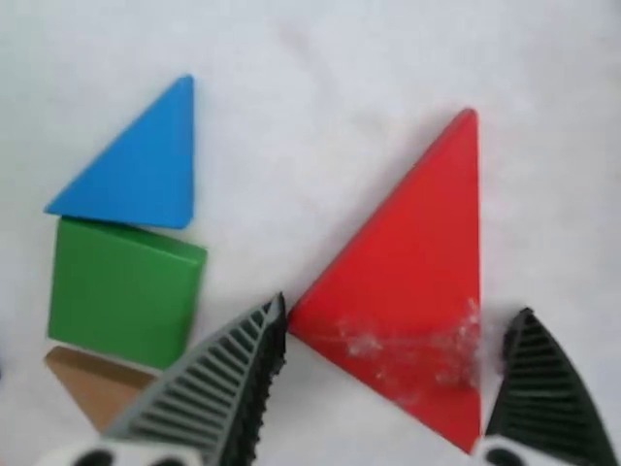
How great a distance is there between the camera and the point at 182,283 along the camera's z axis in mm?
107

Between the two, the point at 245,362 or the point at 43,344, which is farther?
the point at 43,344

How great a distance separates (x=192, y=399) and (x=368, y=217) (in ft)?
0.19

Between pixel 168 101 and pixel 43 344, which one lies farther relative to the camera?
pixel 43 344

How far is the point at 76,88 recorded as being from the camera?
0.332 feet

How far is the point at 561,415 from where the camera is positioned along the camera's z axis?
0.275ft

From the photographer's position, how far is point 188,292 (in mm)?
109

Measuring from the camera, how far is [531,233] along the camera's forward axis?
0.370 feet

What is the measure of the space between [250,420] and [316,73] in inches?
3.02

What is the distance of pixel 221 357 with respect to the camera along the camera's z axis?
9.8cm

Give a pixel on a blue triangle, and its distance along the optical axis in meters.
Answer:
[136,165], 0.097 meters

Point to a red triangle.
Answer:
(411,292)

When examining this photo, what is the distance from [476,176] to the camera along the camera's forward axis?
9.9 cm

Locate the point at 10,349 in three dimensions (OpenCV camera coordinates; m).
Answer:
(-0.089, 0.034, 0.130)

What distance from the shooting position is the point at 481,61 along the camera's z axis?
9.7cm

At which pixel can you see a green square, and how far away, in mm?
(121,292), 108 mm

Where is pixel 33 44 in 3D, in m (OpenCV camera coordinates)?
(-0.062, -0.043, 0.098)

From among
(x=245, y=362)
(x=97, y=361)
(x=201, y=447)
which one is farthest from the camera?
(x=97, y=361)
